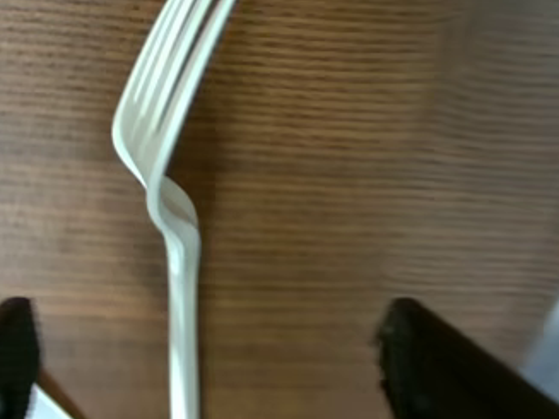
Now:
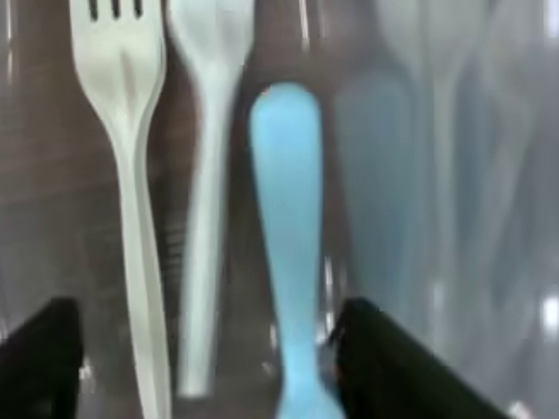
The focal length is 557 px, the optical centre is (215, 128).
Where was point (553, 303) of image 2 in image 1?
out of view
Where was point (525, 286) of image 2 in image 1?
out of view
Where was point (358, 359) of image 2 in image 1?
on the gripper
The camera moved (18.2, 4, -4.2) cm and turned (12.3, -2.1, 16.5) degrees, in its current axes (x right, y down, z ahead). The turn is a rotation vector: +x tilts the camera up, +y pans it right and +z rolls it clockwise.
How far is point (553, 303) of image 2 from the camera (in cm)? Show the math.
Same point in image 1: out of view, so can't triangulate
Depth ≈ 20.2 cm
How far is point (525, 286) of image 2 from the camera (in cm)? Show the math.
Same point in image 1: out of view, so can't triangulate
Depth ≈ 20.0 cm
